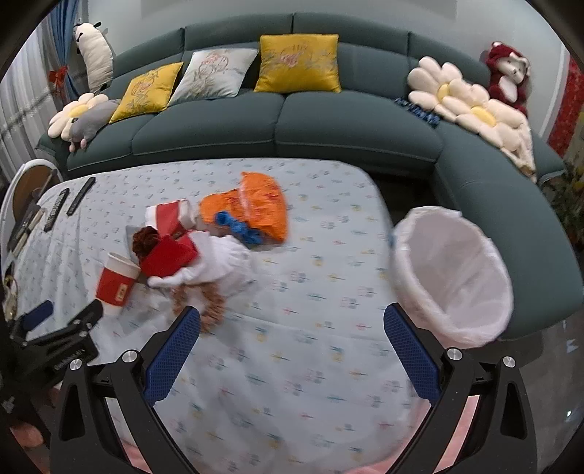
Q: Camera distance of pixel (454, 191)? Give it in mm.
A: 651mm
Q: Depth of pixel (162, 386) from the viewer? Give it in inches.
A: 2.6in
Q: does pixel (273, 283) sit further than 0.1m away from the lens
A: yes
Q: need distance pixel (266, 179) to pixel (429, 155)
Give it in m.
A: 0.764m
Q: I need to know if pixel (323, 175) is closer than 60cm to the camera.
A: yes
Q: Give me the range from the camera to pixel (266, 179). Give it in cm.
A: 38.6cm
